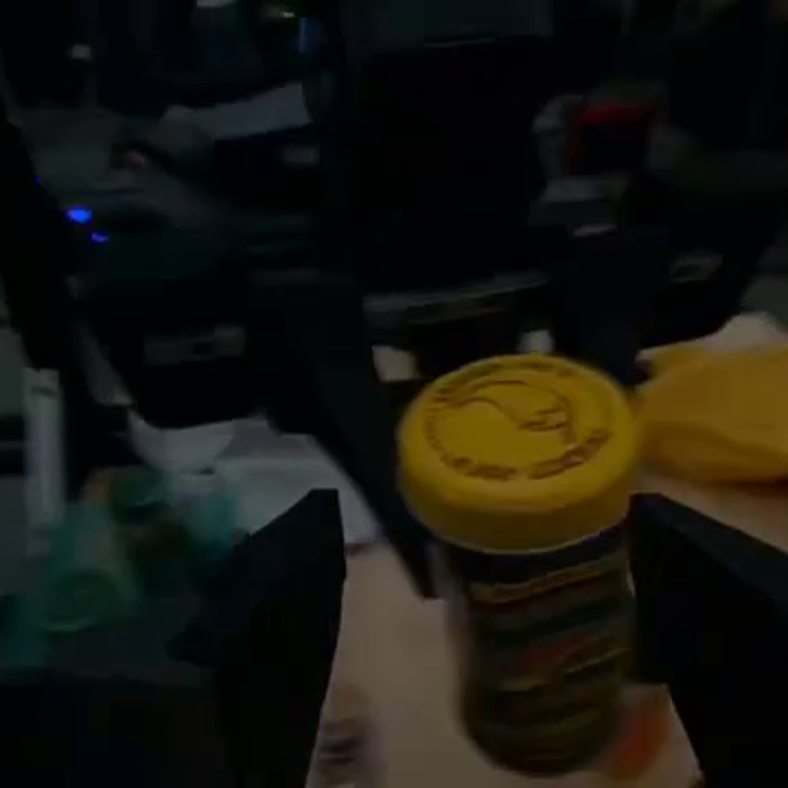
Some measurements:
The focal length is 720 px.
Question: Fingertips: closer than 4 centimeters to the yellow lid?
Answer: Yes.

